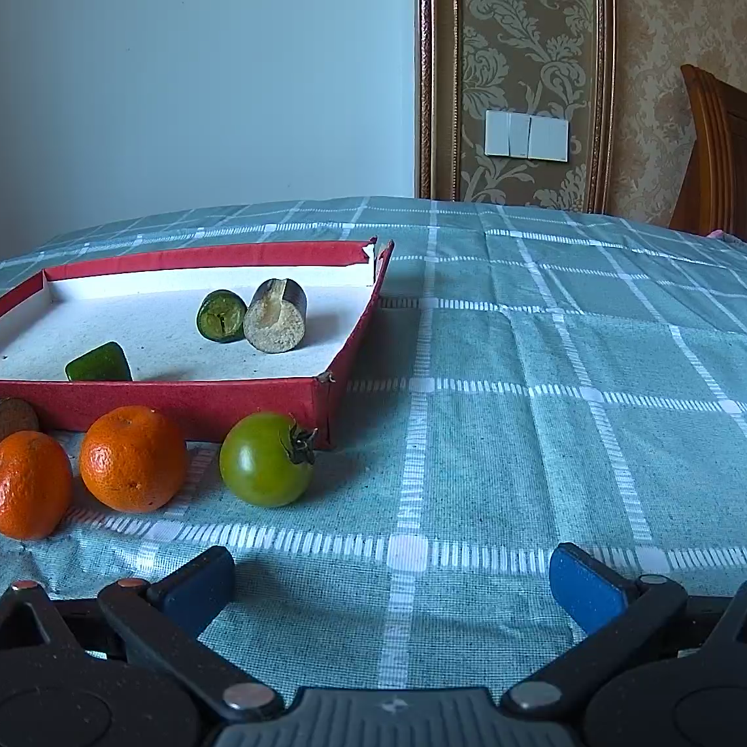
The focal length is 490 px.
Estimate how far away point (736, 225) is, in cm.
84.0
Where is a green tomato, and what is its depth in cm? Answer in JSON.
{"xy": [265, 455], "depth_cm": 16.2}
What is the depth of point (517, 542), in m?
0.164
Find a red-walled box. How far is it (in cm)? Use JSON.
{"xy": [14, 348], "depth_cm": 29.2}
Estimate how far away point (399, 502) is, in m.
0.179
